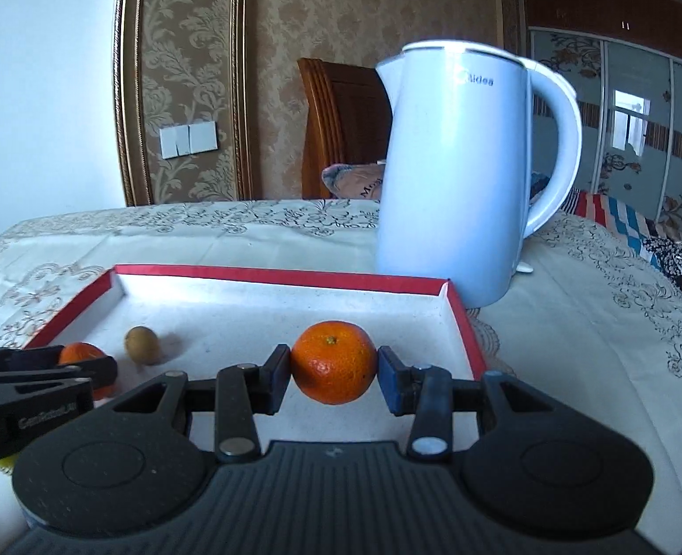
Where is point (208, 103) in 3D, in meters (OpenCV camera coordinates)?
(-0.398, -0.523, 0.831)

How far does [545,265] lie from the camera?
361mm

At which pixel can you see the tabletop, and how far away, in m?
(584, 311), 0.275 m

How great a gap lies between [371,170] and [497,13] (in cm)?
214.2

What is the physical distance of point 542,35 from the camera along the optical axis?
2.203 m

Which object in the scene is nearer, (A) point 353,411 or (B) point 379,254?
(A) point 353,411

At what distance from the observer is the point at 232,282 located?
0.271m

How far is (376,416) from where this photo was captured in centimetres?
18.4

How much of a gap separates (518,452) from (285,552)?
0.045 metres

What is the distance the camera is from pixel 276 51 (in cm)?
94.0

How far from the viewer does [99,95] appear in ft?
2.023

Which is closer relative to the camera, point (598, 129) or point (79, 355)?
point (79, 355)

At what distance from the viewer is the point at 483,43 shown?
1.744 metres

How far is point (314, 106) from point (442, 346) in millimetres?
1037

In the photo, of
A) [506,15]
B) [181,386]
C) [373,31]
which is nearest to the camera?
[181,386]

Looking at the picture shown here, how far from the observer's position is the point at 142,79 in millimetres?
663

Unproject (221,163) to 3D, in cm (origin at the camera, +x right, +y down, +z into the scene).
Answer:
(-37.6, -36.0, 94.4)

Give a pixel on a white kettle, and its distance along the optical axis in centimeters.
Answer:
(453,178), 25.5 centimeters

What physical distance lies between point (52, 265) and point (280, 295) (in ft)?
1.258
